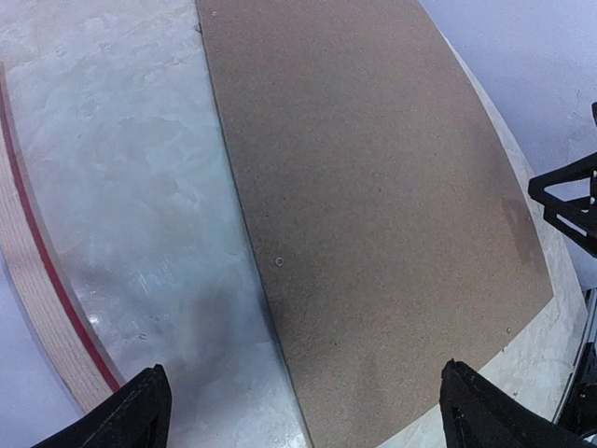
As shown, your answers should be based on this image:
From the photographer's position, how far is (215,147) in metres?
0.171

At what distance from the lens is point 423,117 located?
0.262 metres

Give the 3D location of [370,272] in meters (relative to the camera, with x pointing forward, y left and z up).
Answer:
(0.189, -0.042, -0.028)

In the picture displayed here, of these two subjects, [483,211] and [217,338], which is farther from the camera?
[483,211]

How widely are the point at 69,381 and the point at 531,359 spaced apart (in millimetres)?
352

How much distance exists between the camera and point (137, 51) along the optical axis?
16.6 centimetres

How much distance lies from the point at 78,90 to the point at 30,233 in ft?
0.274

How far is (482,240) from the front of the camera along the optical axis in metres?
0.248

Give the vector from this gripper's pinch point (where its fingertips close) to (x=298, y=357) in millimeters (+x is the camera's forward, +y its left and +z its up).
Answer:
(59, 1, -15)

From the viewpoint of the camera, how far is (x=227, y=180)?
0.168 metres

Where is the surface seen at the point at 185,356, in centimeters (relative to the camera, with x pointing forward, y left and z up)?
(13.3, 5.1, -5.8)

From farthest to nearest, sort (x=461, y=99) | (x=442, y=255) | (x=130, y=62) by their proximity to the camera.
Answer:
(x=461, y=99), (x=442, y=255), (x=130, y=62)

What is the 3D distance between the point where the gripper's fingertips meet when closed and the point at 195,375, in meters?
0.063

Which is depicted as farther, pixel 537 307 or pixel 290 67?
pixel 537 307

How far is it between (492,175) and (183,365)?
310 mm

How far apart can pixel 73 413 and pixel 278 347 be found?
0.338ft

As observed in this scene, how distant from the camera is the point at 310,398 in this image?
0.150 m

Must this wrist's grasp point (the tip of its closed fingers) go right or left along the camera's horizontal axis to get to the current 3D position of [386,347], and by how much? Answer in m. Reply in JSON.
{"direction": "right", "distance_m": 0.049}

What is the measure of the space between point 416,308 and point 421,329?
1.4 cm

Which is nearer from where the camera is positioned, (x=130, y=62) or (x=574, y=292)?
(x=130, y=62)

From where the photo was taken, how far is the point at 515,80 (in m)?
0.367

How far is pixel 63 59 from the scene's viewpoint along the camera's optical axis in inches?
5.65

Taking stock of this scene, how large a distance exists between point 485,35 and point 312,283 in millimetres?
446

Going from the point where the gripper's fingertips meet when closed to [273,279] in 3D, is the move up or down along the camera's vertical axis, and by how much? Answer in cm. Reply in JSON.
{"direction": "up", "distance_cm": 2.3}

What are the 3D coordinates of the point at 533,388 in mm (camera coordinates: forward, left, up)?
(233, -224, -157)

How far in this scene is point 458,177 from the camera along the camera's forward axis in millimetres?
257

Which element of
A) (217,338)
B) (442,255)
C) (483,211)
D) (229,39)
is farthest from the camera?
(483,211)
